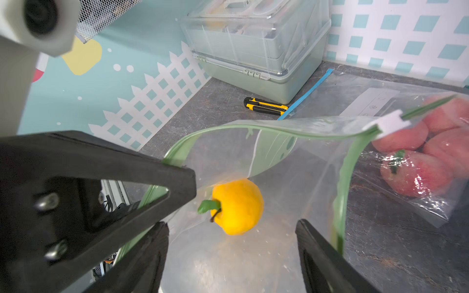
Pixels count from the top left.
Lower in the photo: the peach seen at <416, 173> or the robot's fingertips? the robot's fingertips
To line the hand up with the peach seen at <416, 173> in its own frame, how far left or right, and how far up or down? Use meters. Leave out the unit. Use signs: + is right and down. (0.28, 0.06)
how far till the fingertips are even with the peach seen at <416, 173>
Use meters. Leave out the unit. 0.14
